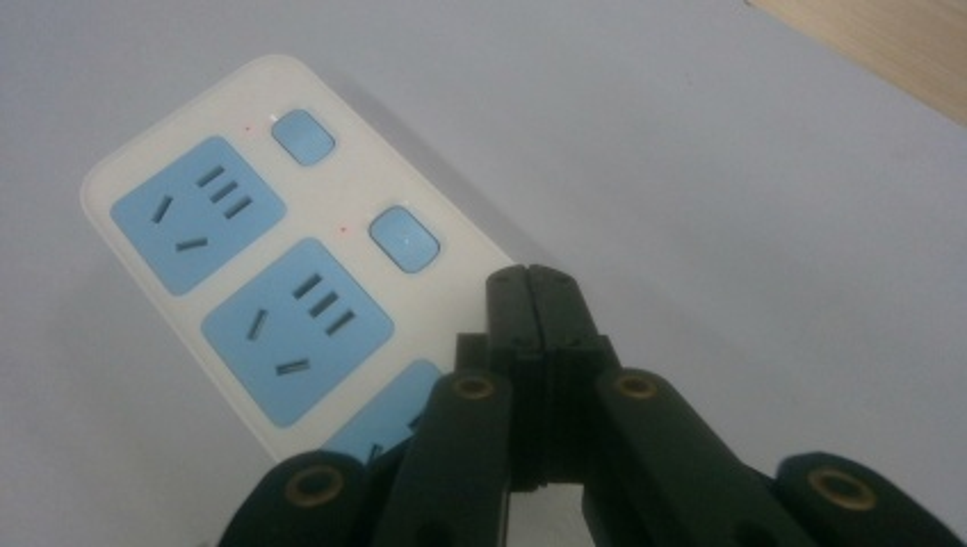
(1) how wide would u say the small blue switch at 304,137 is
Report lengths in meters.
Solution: Around 0.012 meters across.
